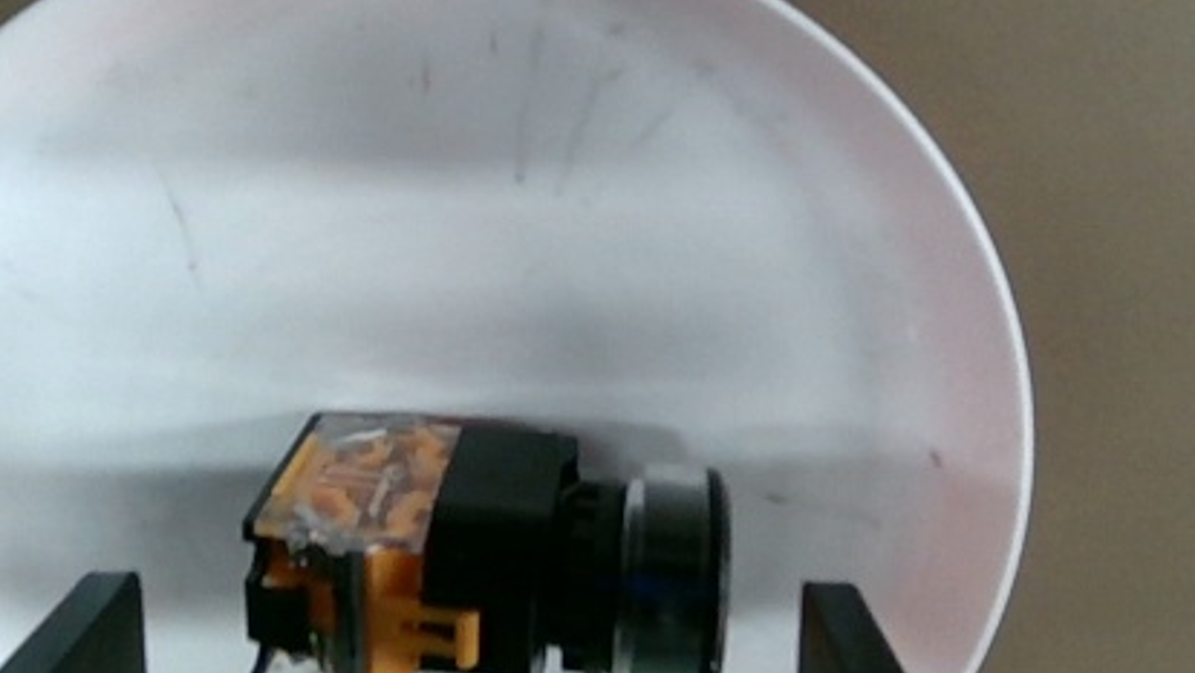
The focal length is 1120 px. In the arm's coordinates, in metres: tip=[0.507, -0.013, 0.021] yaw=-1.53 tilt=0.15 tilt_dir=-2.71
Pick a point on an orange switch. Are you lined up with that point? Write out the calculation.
Orange switch: at (480, 561)
Where the gripper would land: (481, 608)
Error right in the image ~ 0.000 m
Error up in the image ~ 0.013 m
Image right, in the arm's axes = (cos(yaw), sin(yaw)) = (cos(-1.53), sin(-1.53)) = (0.041, -0.999)
Image up, in the arm's axes = (-sin(yaw), cos(yaw)) = (0.999, 0.041)
Move = error right * image right + error up * image up = 0.000 * (0.041, -0.999) + 0.013 * (0.999, 0.041) = (0.013, 0.001) m
New position = tip + move = (0.507, -0.013) + (0.013, 0.001) = (0.520, -0.012) m
Distance to move = sqrt(0.013**2 + 0.001**2) = 0.013 m
Lined up (within 0.02 m)? 0.013 < 0.02, so yes
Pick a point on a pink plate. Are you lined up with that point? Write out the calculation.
Pink plate: at (59, 226)
Where the gripper would land: (481, 608)
Error right in the image ~ -0.063 m
Error up in the image ~ 0.054 m
Image right, in the arm's axes = (cos(yaw), sin(yaw)) = (cos(-1.53), sin(-1.53)) = (0.041, -0.999)
Image up, in the arm's axes = (-sin(yaw), cos(yaw)) = (0.999, 0.041)
Move = error right * image right + error up * image up = -0.063 * (0.041, -0.999) + 0.054 * (0.999, 0.041) = (0.051, 0.065) m
New position = tip + move = (0.507, -0.013) + (0.051, 0.065) = (0.558, 0.052) m
Distance to move = sqrt(0.051**2 + 0.065**2) = 0.083 m
Lined up (within 0.02 m)? 0.083 >= 0.02, so no
